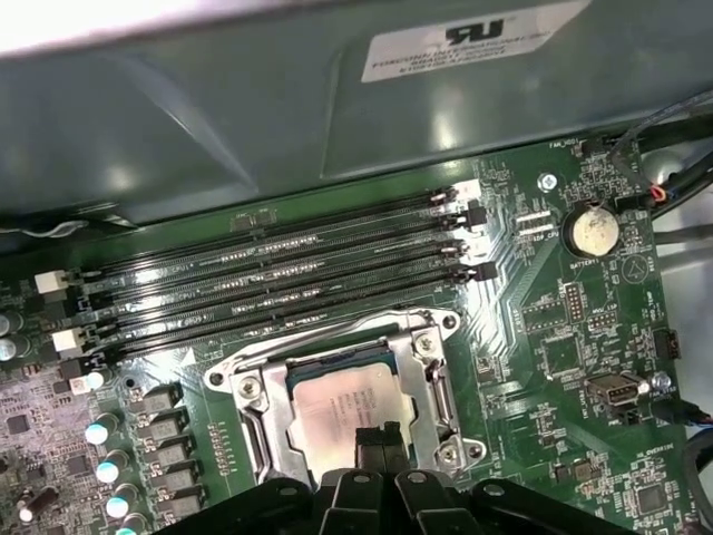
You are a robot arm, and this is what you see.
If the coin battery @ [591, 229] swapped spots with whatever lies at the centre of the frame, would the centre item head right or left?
Right.
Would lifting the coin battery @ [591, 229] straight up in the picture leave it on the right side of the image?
Yes.
